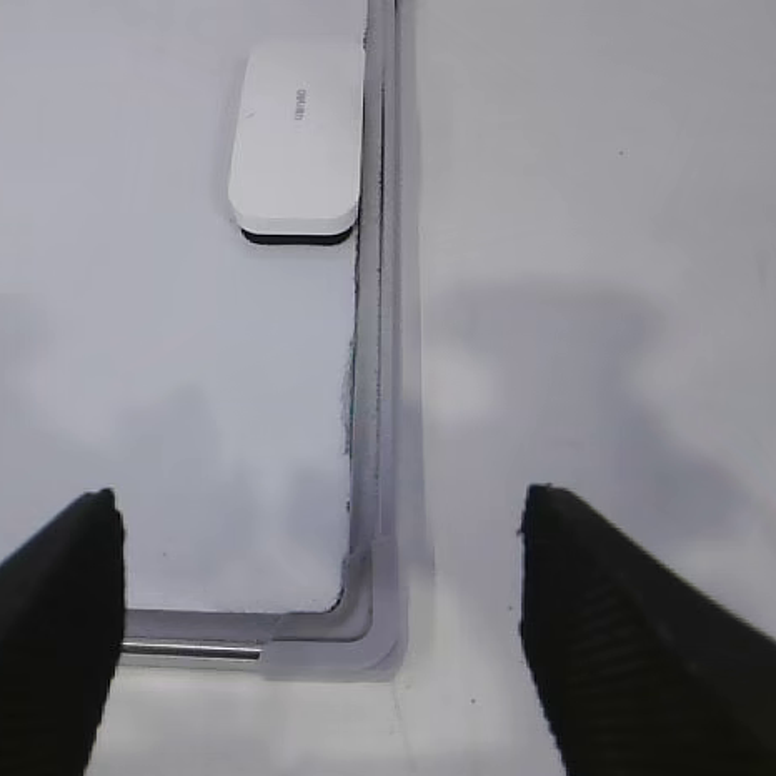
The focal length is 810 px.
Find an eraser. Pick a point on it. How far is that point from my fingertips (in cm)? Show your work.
Where the fingertips would meet: pixel (319, 540), depth ≈ 12.1 cm
Eraser: pixel (298, 142), depth ≈ 41.1 cm
Ahead = object depth - fingertip depth = 41.1 - 12.1 = 29.0 cm
Right of the fingertips ≈ -1.3 cm
Down from the fingertips ≈ -14.0 cm
Straight-line distance = sqrt(ahead^2 + right^2 + down^2) = sqrt(29.0^2 + (-1.3)^2 + (-14.0)^2) = 32.2 cm
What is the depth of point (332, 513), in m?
0.317
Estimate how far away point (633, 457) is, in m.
0.333
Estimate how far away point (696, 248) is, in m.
0.394
